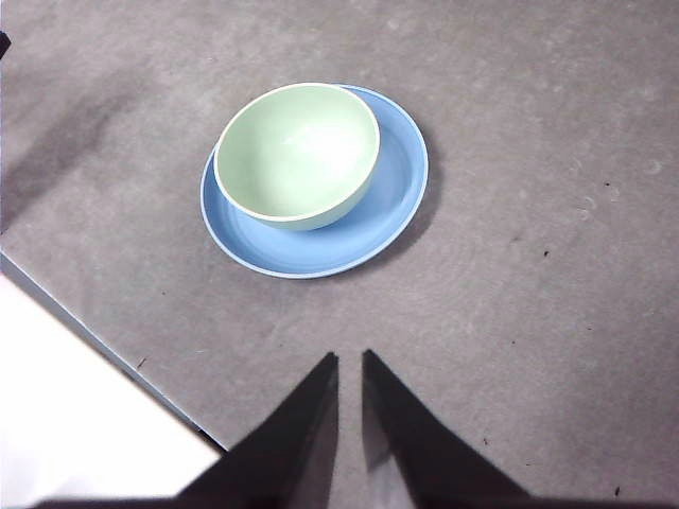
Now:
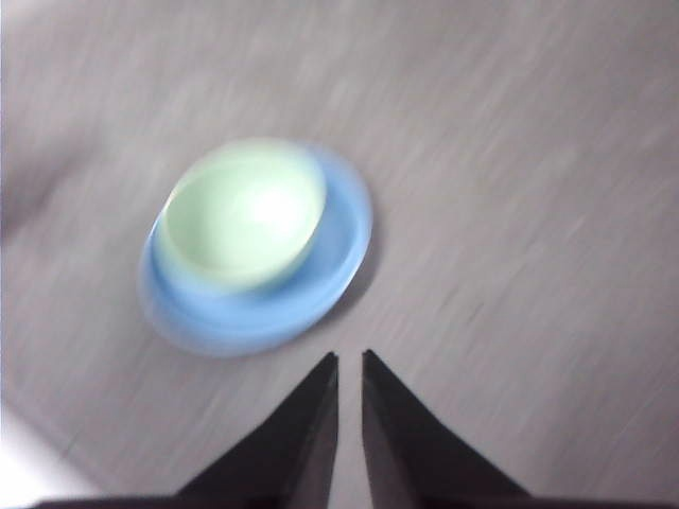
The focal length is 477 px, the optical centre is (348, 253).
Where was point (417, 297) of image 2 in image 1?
[477, 238]
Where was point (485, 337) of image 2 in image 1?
[548, 280]
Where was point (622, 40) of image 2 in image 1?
out of view
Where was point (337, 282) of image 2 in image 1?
[395, 221]
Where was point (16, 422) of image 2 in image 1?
[83, 347]
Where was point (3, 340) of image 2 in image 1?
[67, 270]
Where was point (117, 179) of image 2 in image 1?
[169, 116]
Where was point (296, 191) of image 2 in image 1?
[353, 127]
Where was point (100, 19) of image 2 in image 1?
out of view
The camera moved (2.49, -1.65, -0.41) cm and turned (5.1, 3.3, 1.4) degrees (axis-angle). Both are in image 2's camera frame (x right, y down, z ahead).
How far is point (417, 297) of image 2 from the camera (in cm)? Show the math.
Same point in image 1: (477, 238)
Lens distortion: small
Without the rotation = (477, 238) rotated by (-5.1, -3.3, -1.4) degrees = (448, 278)
Disparity in x = 448 − 417 = 31 px
Pixels from centre = 448 − 348 = 100 px
Depth = (focal length × move right − pixels from centre × move ahead) ÷ disparity = (477 × 2.49 − 100 × (-0.41)) ÷ 31 = (1187.73 − (-41)) ÷ 31 = 1228.73 ÷ 31 = 39.6 cm
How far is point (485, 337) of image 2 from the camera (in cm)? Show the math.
Same point in image 1: (548, 280)
Lens distortion: small
Without the rotation = (548, 280) rotated by (-5.1, -3.3, -1.4) degrees = (519, 317)
Disparity in x = 519 − 485 = 34 px
Pixels from centre = 519 − 348 = 171 px
Depth = (focal length × move right − pixels from centre × move ahead) ÷ disparity = (477 × 2.49 − 171 × (-0.41)) ÷ 34 = (1187.73 − (-70.11)) ÷ 34 = 1257.84 ÷ 34 = 37.0 cm
